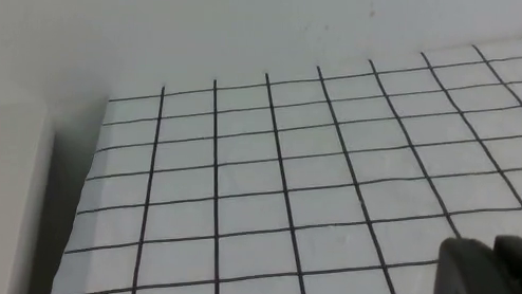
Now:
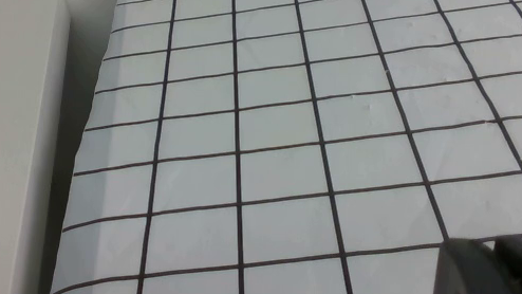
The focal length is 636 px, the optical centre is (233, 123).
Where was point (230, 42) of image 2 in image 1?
[212, 167]
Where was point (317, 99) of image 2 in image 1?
[295, 229]
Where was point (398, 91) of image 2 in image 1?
[373, 223]
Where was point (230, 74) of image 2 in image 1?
[211, 199]
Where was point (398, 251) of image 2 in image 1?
out of view
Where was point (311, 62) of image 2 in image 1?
[289, 190]
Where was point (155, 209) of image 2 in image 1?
out of view
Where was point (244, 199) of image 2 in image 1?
out of view
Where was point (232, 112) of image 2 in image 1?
[212, 238]
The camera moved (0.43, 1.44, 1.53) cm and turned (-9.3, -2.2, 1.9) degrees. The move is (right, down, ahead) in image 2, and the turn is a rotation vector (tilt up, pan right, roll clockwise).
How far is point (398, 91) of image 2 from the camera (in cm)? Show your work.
Same point in image 1: (373, 223)
Lens distortion: small
With the camera's turn undone = (373, 223) rotated by (9.3, 2.2, -1.9) degrees = (399, 114)
Disparity in y = 114 − 91 = 23 px
Pixels from centre = 114 − 123 = -9 px
Depth = (focal length × move down − pixels from centre × move ahead) ÷ disparity = (636 × 1.44 − (-9) × 1.53) ÷ 23 = (915.84 − (-13.77)) ÷ 23 = 929.61 ÷ 23 = 40.4 cm
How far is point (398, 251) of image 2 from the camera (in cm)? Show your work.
Same point in image 1: out of view, so can't triangulate
Estimated depth ≈ 31.6 cm
